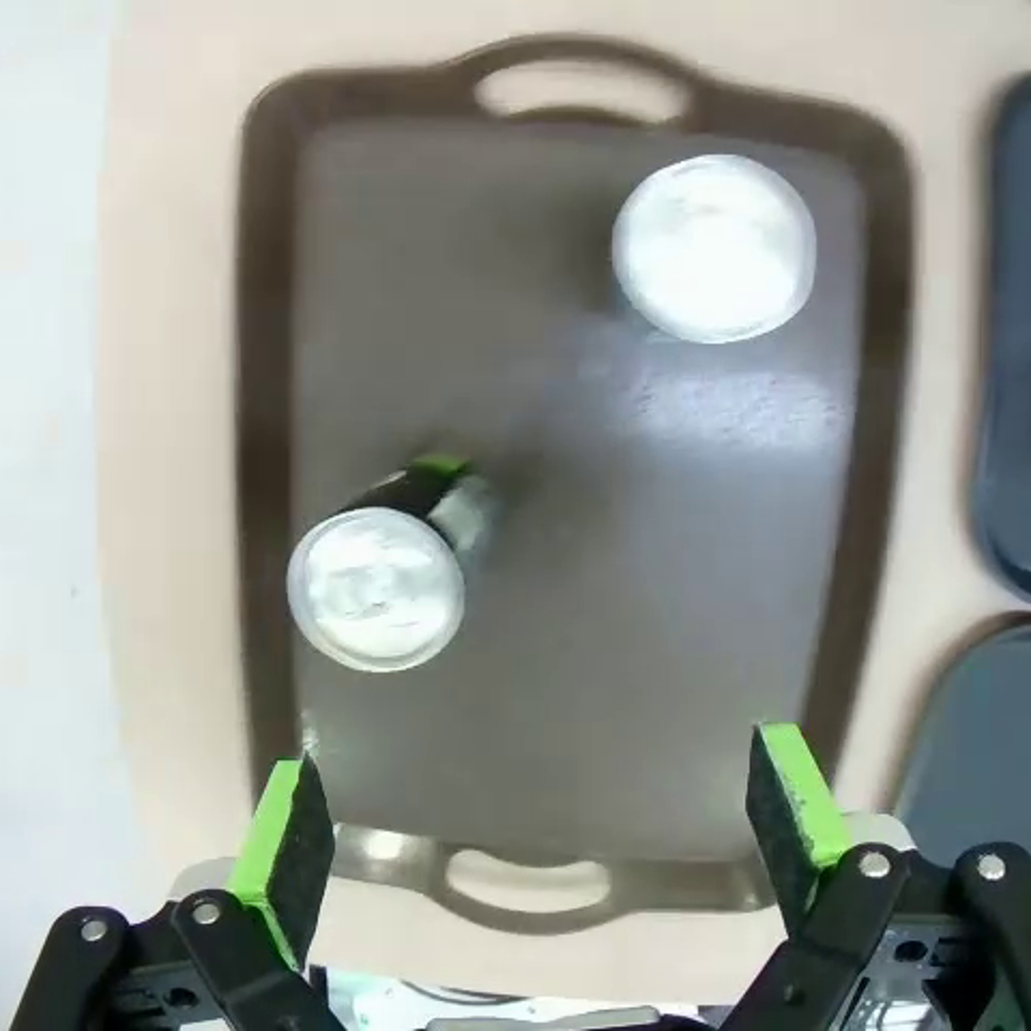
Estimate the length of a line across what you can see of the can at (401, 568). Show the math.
Physical span ≈ 5.1 cm
Edge pixels: (354, 499), (450, 639)
Span in the image = √((450 − 354)² + (639 − 499)²) = 170 px
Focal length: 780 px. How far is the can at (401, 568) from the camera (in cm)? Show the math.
Depth = focal length × physical span / span in the image = 780 × 5.1 / 170 = 23.4 cm
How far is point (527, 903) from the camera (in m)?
0.378
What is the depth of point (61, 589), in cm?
38.5
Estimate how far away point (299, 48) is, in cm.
29.9
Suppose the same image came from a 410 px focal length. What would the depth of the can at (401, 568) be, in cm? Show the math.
Depth = focal length × physical span / span in the image = 410 × 5.1 / 170 = 12.3 cm
